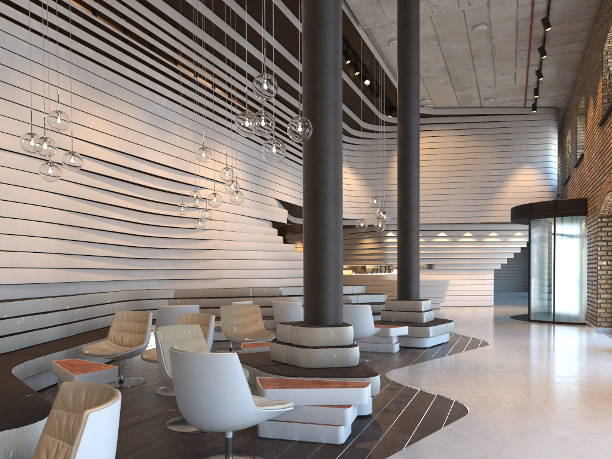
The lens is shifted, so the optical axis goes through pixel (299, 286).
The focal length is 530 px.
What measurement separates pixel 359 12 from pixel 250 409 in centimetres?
907

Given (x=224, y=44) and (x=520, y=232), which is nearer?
(x=224, y=44)

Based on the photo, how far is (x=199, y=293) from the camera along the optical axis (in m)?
9.62

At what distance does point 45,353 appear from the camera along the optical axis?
544cm

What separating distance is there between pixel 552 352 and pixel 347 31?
7.15 m

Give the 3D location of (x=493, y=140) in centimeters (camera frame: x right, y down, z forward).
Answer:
(596, -451, 1624)

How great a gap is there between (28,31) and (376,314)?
715cm

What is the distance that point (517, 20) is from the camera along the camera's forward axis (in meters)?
10.4

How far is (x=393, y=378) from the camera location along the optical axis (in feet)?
19.3

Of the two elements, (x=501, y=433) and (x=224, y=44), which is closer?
(x=501, y=433)

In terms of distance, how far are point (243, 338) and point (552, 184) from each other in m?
13.2

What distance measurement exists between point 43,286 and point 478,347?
6289 millimetres

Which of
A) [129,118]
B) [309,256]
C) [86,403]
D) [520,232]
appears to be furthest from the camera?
[520,232]

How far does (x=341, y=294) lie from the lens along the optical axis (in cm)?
490

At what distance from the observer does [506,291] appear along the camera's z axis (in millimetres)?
31041

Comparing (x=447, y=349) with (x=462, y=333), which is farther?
(x=462, y=333)

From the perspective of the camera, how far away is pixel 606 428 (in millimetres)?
3975

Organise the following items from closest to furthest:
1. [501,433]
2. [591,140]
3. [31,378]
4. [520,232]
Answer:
[501,433]
[31,378]
[591,140]
[520,232]

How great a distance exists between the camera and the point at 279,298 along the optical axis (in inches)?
392

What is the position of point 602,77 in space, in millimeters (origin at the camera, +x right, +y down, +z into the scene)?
(5542, -3816, 9642)

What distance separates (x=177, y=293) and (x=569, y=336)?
7.14 meters

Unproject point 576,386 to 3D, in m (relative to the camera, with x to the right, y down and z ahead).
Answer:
(2.83, 1.03, 5.39)

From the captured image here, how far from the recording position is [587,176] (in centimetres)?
1150
